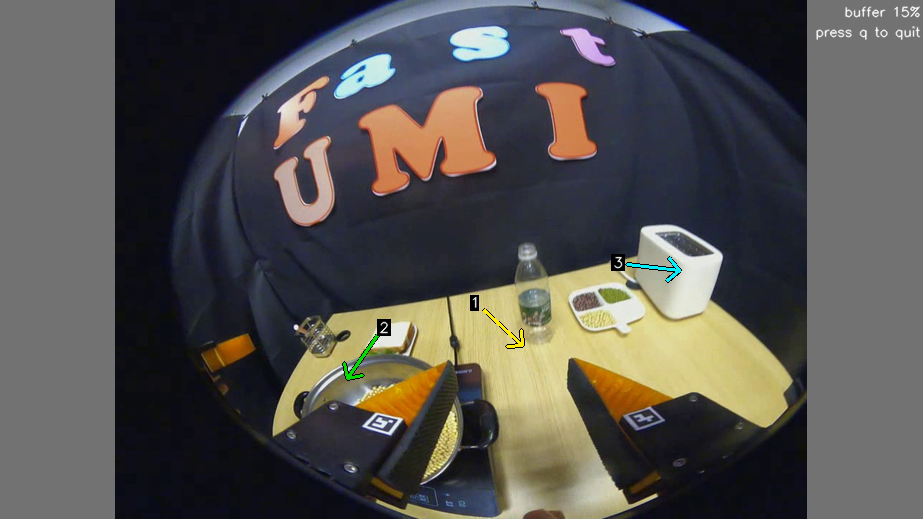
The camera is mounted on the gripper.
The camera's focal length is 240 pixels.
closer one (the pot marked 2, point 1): pot marked 2
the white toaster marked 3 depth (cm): 27.0
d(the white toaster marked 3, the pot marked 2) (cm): 62.2
